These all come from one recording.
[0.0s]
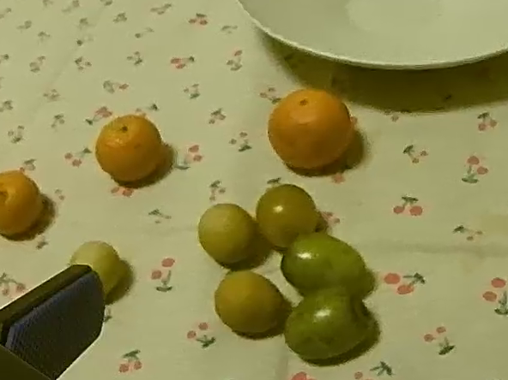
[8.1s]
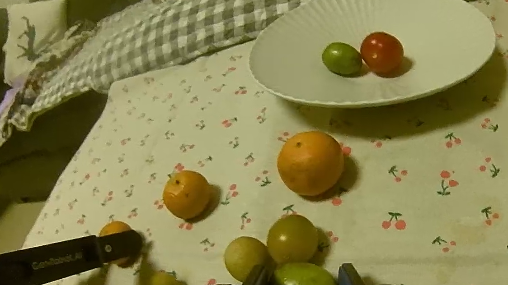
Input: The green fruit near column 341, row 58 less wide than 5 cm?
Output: yes
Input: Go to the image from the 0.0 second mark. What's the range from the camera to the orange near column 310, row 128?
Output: The distance between the camera and the orange near column 310, row 128 comes out to 30.6 cm.
